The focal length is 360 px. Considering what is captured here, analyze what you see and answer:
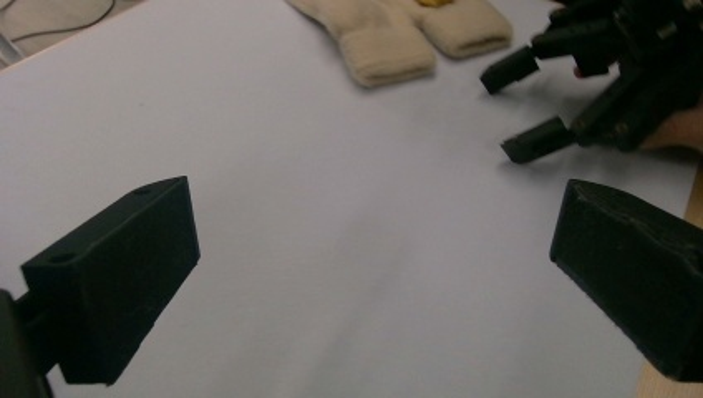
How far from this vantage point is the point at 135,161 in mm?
258

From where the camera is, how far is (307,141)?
0.882 ft

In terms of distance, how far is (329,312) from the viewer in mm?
201

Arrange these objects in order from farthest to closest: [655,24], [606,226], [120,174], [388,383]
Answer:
1. [120,174]
2. [655,24]
3. [388,383]
4. [606,226]

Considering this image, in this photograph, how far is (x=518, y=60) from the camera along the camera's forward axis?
0.272 meters

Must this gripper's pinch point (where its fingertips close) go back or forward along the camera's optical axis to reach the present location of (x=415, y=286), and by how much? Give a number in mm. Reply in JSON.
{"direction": "forward", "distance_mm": 98}

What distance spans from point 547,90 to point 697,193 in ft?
0.416

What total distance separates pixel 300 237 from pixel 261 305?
0.154 ft

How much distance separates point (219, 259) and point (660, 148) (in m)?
0.324

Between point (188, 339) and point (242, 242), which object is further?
point (242, 242)

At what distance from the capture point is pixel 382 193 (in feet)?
0.798

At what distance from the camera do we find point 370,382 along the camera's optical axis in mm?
182

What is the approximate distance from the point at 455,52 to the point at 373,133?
4.63 inches

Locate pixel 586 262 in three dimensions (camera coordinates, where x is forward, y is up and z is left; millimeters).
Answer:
(74, -13, -48)

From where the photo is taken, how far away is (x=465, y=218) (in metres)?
0.234

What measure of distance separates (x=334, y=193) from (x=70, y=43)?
304mm

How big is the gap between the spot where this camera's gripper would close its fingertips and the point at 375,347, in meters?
0.110

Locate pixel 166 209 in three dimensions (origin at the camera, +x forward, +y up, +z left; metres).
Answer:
(0.072, -0.002, 0.037)

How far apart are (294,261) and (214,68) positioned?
0.656 feet

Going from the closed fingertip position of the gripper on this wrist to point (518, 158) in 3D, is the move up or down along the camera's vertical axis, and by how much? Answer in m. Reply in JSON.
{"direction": "up", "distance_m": 0.030}

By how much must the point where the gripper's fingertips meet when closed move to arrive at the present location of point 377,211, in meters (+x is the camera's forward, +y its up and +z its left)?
(0.124, -0.006, -0.007)

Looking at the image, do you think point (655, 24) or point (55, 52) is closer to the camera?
point (655, 24)

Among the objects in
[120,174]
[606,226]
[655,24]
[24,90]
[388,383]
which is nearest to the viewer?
[606,226]

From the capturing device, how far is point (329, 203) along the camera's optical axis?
239mm

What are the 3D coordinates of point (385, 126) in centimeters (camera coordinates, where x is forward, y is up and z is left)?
(27.7, 5.6, -2.6)

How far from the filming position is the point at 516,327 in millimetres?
197
